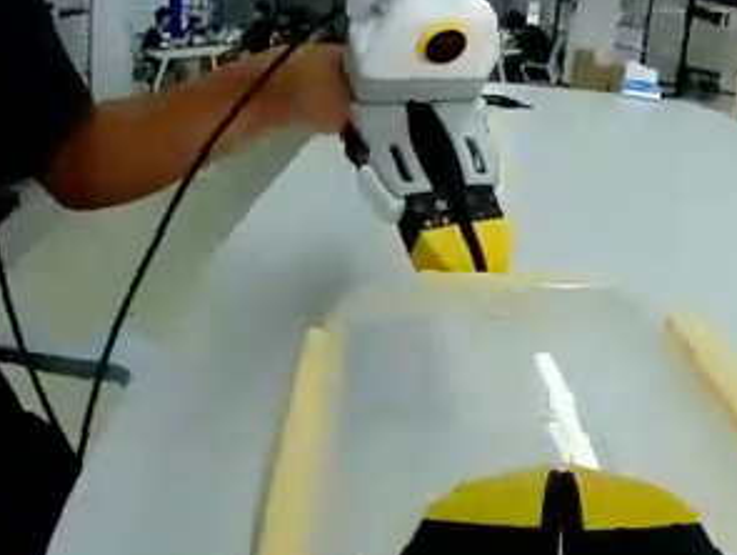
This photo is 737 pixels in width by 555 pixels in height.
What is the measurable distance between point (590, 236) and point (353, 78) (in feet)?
1.033

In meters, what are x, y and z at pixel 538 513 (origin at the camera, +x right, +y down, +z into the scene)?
(0.030, 0.046, 0.091)

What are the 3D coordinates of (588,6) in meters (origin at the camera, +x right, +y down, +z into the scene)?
(2.309, -3.117, 5.047)

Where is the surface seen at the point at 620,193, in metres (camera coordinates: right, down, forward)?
(0.314, -0.106, 0.601)

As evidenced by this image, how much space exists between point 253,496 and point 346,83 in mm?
231

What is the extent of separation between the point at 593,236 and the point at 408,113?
28.2 centimetres

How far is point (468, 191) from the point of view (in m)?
0.270

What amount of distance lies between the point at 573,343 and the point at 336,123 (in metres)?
0.206

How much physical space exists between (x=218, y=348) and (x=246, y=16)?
6.641 metres

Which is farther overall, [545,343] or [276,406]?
[545,343]

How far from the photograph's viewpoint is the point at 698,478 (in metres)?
0.203

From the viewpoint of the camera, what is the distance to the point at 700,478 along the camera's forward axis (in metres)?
0.203

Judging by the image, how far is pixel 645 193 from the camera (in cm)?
60.2

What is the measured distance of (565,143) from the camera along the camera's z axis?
2.802 ft

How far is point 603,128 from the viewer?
1001 millimetres

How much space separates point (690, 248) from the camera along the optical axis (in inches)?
17.43

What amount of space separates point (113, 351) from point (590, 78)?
6168 mm

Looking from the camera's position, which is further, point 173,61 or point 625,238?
point 173,61

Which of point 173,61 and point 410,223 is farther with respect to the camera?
point 173,61

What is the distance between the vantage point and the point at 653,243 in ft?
1.496

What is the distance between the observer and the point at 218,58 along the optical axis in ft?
17.011

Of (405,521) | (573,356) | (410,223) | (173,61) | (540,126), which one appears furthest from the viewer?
(173,61)

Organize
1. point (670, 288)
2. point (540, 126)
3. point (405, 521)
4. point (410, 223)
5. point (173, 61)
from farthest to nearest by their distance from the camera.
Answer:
point (173, 61)
point (540, 126)
point (670, 288)
point (410, 223)
point (405, 521)
